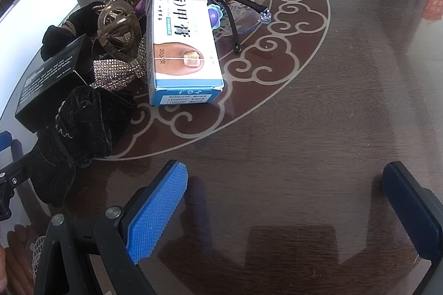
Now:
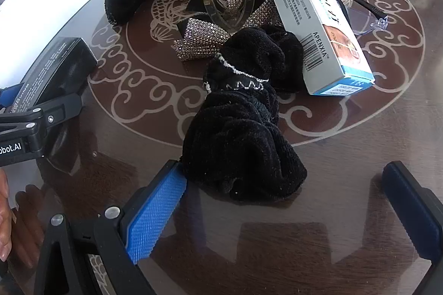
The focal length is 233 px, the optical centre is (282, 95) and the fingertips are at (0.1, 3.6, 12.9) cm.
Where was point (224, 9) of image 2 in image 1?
[123, 44]
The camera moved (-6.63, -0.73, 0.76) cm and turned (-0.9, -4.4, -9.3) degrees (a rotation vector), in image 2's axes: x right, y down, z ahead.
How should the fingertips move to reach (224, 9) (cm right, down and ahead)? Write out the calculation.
Match in image 1: (123, 44)
Lens distortion: too large to triangulate
Depth by eye ~ 15.1 cm
Right of the camera ~ -4.1 cm
Down from the camera ~ -6.0 cm
From the fingertips = (right, down, depth) - fingertips = (-4.1, -6.0, 15.1) - (0.1, 3.6, 12.9) = (-4.2, -9.6, 2.2) cm
Is that point where the fingertips would close? no
